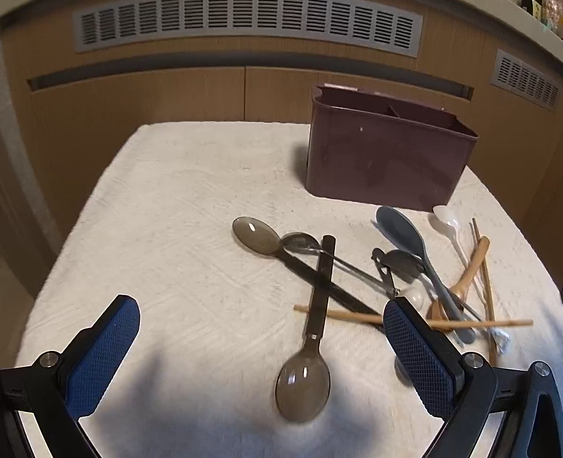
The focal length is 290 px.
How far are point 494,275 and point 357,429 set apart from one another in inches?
8.47

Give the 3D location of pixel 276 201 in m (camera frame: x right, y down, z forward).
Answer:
(-0.005, -0.028, 0.299)

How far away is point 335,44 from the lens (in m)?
0.379

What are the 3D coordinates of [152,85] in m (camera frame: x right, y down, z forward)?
(-0.212, -0.237, 0.400)

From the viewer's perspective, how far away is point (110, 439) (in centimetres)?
11.7

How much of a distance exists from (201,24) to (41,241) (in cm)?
60.2

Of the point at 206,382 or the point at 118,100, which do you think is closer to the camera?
the point at 206,382

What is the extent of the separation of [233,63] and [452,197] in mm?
384

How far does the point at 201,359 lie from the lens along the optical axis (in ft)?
0.562

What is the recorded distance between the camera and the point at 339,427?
145 mm

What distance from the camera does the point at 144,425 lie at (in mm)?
131

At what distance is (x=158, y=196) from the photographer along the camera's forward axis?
0.287m

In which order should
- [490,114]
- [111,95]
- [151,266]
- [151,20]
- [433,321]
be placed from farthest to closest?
[490,114], [111,95], [151,20], [151,266], [433,321]

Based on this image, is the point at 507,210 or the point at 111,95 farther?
the point at 507,210

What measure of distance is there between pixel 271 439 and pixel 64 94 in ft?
1.939

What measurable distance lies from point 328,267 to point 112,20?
476mm

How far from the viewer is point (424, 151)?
0.261 m

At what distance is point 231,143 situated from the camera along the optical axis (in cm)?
38.7

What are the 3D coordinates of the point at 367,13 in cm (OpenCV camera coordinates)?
(14.2, -32.9, 34.3)

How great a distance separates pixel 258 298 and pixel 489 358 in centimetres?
20.2

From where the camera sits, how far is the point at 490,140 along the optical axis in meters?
0.501

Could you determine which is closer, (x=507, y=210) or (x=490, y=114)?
(x=490, y=114)

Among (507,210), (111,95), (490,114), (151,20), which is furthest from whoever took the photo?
(507,210)
